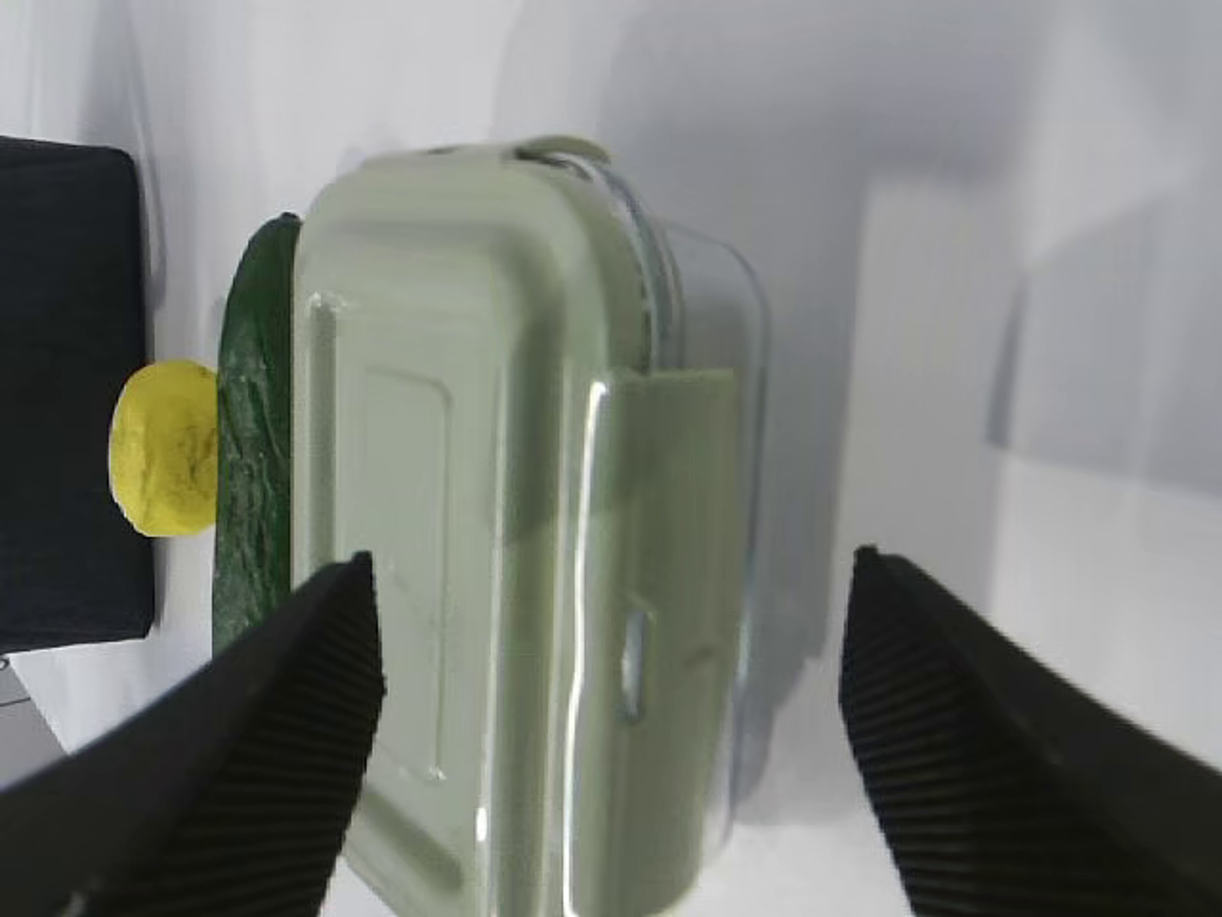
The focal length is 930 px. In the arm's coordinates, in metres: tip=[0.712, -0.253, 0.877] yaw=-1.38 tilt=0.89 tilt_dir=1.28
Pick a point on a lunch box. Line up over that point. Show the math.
Lunch box: pixel (518, 518)
Where the gripper would land: (869, 553)
Gap right in the picture ≈ -0.022 m
Gap up in the picture ≈ 0.010 m
Picture right, in the arm's axes = (cos(yaw), sin(yaw)) = (cos(-1.38), sin(-1.38)) = (0.190, -0.982)
Picture up, in the arm's axes = (-sin(yaw), cos(yaw)) = (0.982, 0.190)
Move = gap right × picture right + gap up × picture up = -0.022 × (0.190, -0.982) + 0.010 × (0.982, 0.190) = (0.006, 0.024) m
Target = tip + move = (0.712, -0.253) + (0.006, 0.024) = (0.718, -0.229) m
Length of the move = √(0.006² + 0.024²) = 0.025 m
Lined up already (within 0.02 m)? 0.025 ≥ 0.02, so no
